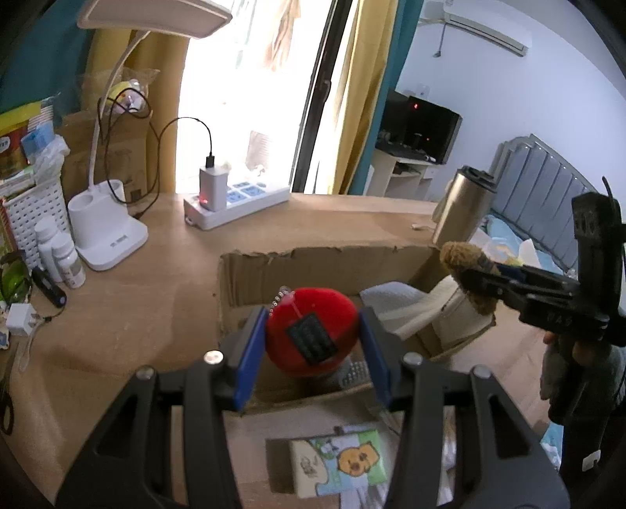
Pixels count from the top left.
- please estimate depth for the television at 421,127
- roughly 60.6 inches
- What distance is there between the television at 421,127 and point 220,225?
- roughly 71.3 inches
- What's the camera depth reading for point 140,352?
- roughly 6.4 inches
